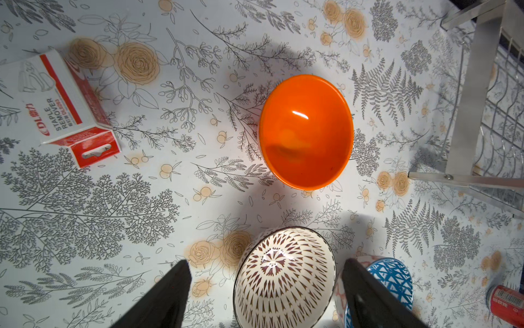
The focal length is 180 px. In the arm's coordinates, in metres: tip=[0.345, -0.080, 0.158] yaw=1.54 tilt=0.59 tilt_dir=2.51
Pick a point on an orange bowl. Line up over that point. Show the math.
Orange bowl: at (306, 130)
Spot straight below the gripper: (224, 209)
Offset right in the picture ~ 0.100 m
Offset up in the picture ~ 0.090 m
Picture right, in the arm's axes = (cos(yaw), sin(yaw)) = (cos(1.54), sin(1.54)) = (0.031, 1.000)
Picture up, in the arm's axes = (-sin(yaw), cos(yaw)) = (-1.000, 0.031)
Move = offset right * picture right + offset up * picture up = 0.100 * (0.031, 1.000) + 0.090 * (-1.000, 0.031) = (-0.087, 0.103) m
Target = tip + move = (0.345, -0.080) + (-0.087, 0.103) = (0.258, 0.023) m
Length of the move = sqrt((-0.087)**2 + 0.103**2) = 0.135 m
Lined up already (within 0.02 m)? 0.135 >= 0.02, so no
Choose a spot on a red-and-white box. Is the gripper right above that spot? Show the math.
Red-and-white box: at (56, 107)
Spot straight below the gripper: (224, 209)
Offset right in the picture ~ -0.136 m
Offset up in the picture ~ 0.093 m
Picture right, in the arm's axes = (cos(yaw), sin(yaw)) = (cos(1.54), sin(1.54)) = (0.031, 1.000)
Picture up, in the arm's axes = (-sin(yaw), cos(yaw)) = (-1.000, 0.031)
Move = offset right * picture right + offset up * picture up = -0.136 * (0.031, 1.000) + 0.093 * (-1.000, 0.031) = (-0.097, -0.133) m
Target = tip + move = (0.345, -0.080) + (-0.097, -0.133) = (0.248, -0.213) m
Length of the move = sqrt((-0.097)**2 + (-0.133)**2) = 0.165 m
Lined up (within 0.02 m)? 0.165 >= 0.02, so no
